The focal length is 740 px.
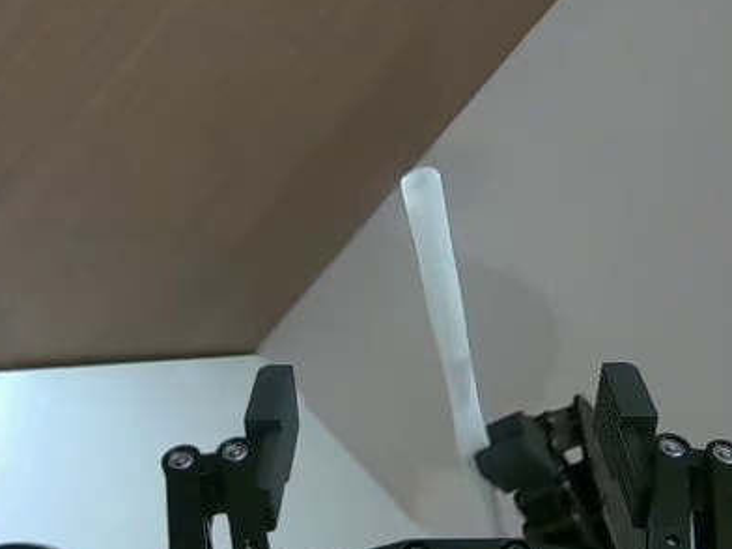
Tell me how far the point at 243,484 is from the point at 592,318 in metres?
0.52

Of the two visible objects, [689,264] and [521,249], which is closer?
[689,264]

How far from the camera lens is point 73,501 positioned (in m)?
0.48

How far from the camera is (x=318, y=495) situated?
679 mm

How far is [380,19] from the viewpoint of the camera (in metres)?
0.51

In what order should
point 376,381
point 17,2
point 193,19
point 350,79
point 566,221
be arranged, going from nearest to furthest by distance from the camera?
point 17,2, point 193,19, point 350,79, point 566,221, point 376,381

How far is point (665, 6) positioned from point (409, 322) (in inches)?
14.81

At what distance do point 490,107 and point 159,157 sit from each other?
0.31 metres

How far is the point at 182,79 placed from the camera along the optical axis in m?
0.44

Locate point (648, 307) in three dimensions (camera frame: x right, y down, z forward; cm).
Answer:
(23.5, 2.7, 59.6)

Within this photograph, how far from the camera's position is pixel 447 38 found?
582 millimetres

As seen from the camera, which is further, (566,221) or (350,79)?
(566,221)

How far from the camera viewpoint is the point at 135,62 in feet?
1.33

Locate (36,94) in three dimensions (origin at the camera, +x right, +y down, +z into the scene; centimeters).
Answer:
(-16.4, -9.1, 37.7)

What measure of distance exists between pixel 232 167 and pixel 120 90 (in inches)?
5.05

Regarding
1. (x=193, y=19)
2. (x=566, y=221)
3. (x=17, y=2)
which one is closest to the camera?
(x=17, y=2)

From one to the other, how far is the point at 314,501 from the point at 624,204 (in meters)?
0.37

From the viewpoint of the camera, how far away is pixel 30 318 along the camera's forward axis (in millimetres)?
527

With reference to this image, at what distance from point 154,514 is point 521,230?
369mm

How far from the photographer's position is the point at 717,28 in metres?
0.56

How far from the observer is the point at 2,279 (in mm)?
476

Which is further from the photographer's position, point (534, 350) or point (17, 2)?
point (534, 350)

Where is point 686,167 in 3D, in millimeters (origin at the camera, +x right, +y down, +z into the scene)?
(260, -87, 576)
